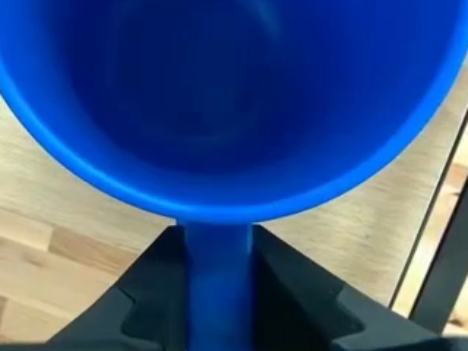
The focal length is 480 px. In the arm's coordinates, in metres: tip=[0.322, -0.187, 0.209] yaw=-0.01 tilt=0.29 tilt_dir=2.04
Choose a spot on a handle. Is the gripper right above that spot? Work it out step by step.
Handle: pixel (218, 244)
Spot straight below the gripper: (221, 247)
Gap right in the picture ≈ 0.000 m
Gap up in the picture ≈ 0.006 m
Picture right, in the arm's axes = (cos(yaw), sin(yaw)) = (cos(-0.01), sin(-0.01)) = (1.000, -0.010)
Picture up, in the arm's axes = (-sin(yaw), cos(yaw)) = (0.010, 1.000)
Move = gap right * picture right + gap up * picture up = 0.000 * (1.000, -0.010) + 0.006 * (0.010, 1.000) = (0.000, 0.006) m
New position = tip + move = (0.322, -0.187) + (0.000, 0.006) = (0.322, -0.181) m
Distance to move = sqrt(0.000^2 + 0.006^2) = 0.006 m
Lined up (within 0.02 m)? 0.006 < 0.02, so yes
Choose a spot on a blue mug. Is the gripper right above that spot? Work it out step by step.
Blue mug: pixel (225, 38)
Spot straight below the gripper: (221, 247)
Gap right in the picture ≈ -0.001 m
Gap up in the picture ≈ 0.053 m
Picture right, in the arm's axes = (cos(yaw), sin(yaw)) = (cos(-0.01), sin(-0.01)) = (1.000, -0.010)
Picture up, in the arm's axes = (-sin(yaw), cos(yaw)) = (0.010, 1.000)
Move = gap right * picture right + gap up * picture up = -0.001 * (1.000, -0.010) + 0.053 * (0.010, 1.000) = (0.000, 0.053) m
New position = tip + move = (0.322, -0.187) + (0.000, 0.053) = (0.322, -0.134) m
Distance to move = sqrt(0.000^2 + 0.053^2) = 0.053 m
Lined up (within 0.02 m)? 0.053 >= 0.02, so no
